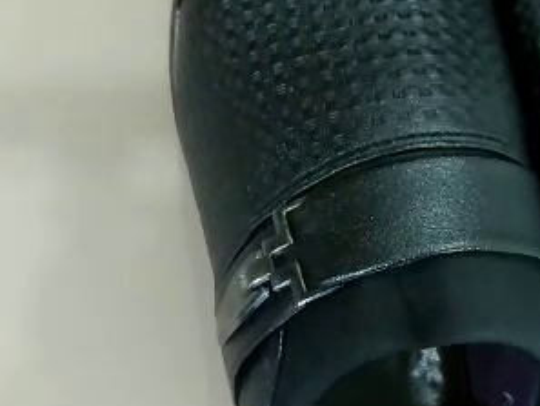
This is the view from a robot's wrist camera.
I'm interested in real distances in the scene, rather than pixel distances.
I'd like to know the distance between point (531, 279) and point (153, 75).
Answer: 13.2 cm.
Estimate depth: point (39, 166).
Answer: 20.6 cm.
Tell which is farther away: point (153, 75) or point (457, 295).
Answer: Point (153, 75).
